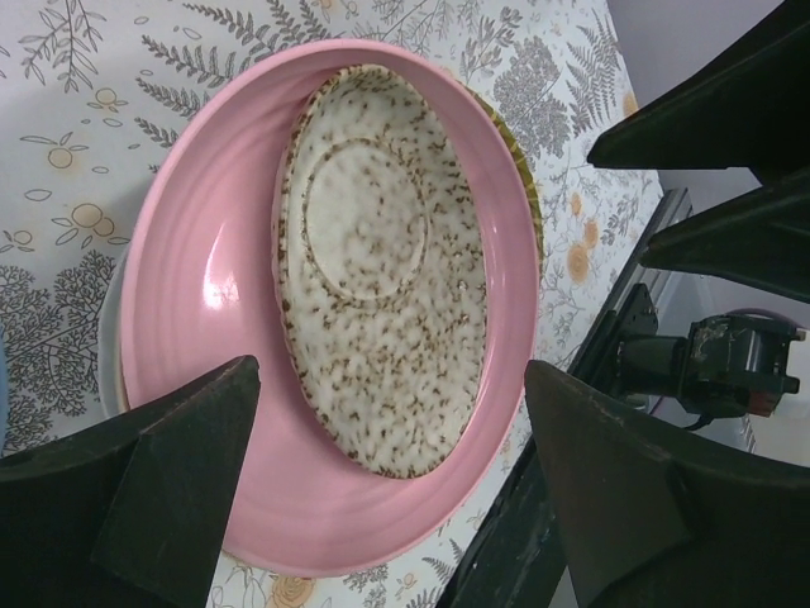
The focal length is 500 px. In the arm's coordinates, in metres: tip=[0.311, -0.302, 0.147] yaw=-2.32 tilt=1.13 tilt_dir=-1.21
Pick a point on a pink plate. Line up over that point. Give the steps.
Pink plate: at (310, 516)
Where the gripper would land: (312, 363)
Error right in the picture ≈ 0.005 m
Error up in the picture ≈ -0.058 m
Picture right, in the arm's axes = (cos(yaw), sin(yaw)) = (cos(-2.32), sin(-2.32)) = (-0.681, -0.732)
Picture up, in the arm's axes = (-sin(yaw), cos(yaw)) = (0.732, -0.681)
Move = error right × picture right + error up × picture up = 0.005 × (-0.681, -0.732) + (-0.058) × (0.732, -0.681) = (-0.046, 0.036) m
Target = tip + move = (0.311, -0.302) + (-0.046, 0.036) = (0.265, -0.266) m
Distance to move = √((-0.046)² + 0.036²) = 0.058 m
Lined up already (within 0.02 m)? 0.058 ≥ 0.02, so no
